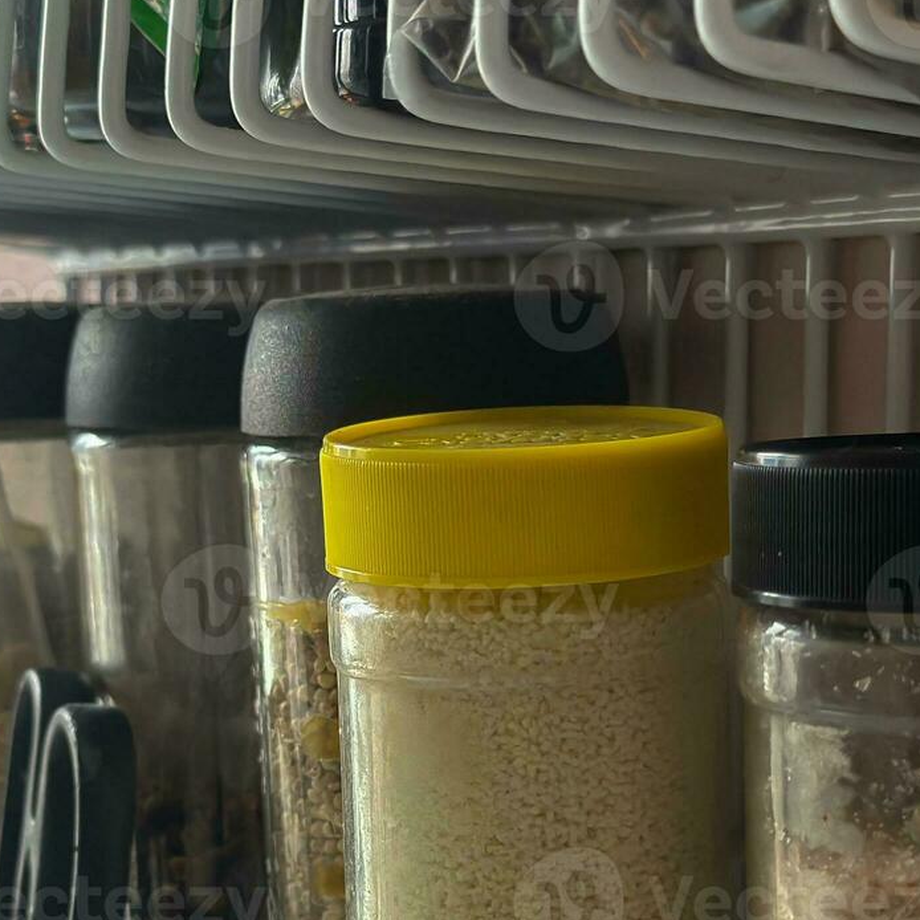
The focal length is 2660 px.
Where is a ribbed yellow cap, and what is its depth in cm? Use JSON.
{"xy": [522, 499], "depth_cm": 42.4}
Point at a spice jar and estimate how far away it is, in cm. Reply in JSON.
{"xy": [300, 614], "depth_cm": 50.6}
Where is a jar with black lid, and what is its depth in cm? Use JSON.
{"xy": [176, 691], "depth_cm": 57.0}
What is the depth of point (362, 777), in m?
0.46
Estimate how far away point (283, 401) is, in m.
0.50
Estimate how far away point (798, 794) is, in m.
0.43
